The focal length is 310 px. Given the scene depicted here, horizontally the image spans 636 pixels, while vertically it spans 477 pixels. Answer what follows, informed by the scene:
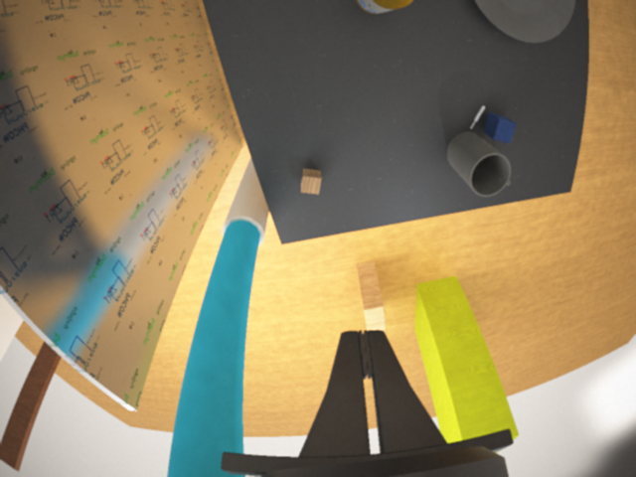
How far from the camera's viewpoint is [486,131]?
0.503m

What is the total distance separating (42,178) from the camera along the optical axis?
1.014ft

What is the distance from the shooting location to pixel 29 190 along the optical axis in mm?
285

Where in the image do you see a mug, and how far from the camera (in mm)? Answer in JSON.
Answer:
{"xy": [486, 171], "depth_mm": 523}

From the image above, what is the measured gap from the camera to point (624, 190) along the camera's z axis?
146.0 cm

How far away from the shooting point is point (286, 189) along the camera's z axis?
589 millimetres

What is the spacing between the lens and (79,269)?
369 millimetres

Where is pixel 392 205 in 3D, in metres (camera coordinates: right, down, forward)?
(0.150, -0.068, 0.616)

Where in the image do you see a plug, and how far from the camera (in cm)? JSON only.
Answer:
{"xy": [478, 115], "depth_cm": 48.9}

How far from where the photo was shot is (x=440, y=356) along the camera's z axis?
1.467 meters

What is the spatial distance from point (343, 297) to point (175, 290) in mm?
1432

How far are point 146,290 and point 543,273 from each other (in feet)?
8.125

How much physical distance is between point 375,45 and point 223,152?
2.553ft

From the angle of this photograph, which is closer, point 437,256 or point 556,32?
point 556,32

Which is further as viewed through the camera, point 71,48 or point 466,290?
point 466,290

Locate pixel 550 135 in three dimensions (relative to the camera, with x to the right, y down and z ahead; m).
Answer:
(0.497, -0.220, 0.510)

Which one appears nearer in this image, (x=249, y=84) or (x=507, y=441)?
(x=507, y=441)

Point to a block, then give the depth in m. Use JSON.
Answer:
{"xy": [311, 181], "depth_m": 0.544}

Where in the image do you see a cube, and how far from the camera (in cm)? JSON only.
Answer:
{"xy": [499, 127], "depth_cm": 46.7}

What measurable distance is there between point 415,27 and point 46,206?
0.622 m

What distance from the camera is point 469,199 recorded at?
60.9cm
